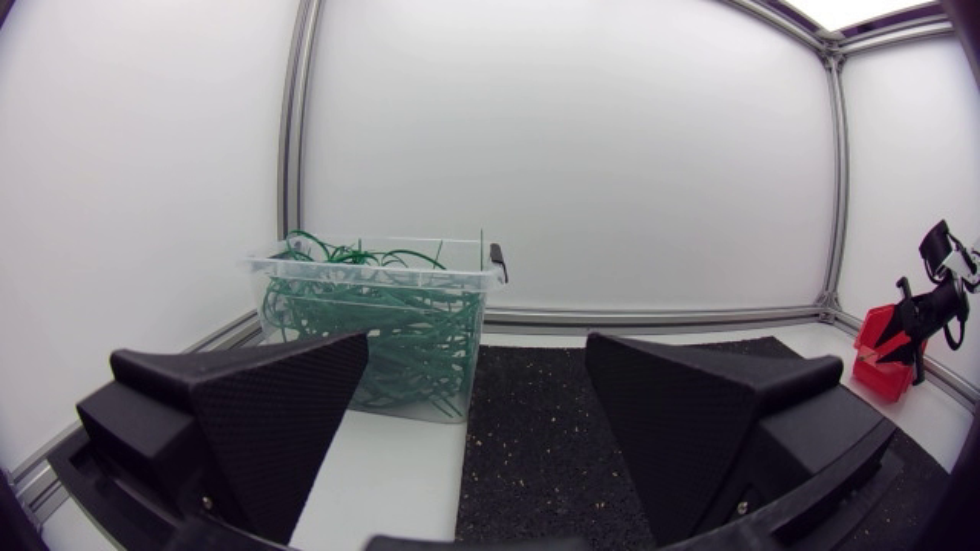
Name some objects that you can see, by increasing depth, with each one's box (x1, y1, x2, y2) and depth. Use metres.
1. black mat: [456, 338, 948, 551], 0.275 m
2. clear plastic bin: [247, 236, 507, 422], 0.308 m

